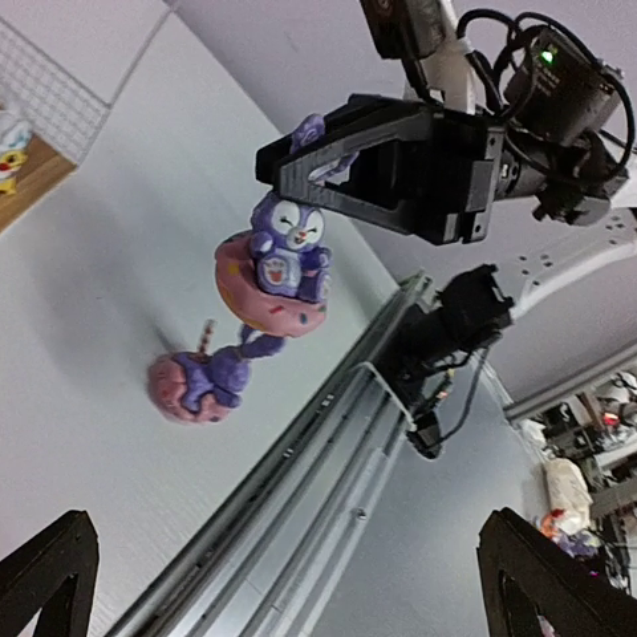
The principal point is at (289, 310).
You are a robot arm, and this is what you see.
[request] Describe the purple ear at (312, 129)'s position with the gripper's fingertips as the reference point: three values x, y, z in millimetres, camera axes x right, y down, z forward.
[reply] (11, -136, 102)
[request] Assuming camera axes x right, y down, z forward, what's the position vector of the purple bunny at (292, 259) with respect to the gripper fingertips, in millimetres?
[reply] (1, -76, 111)
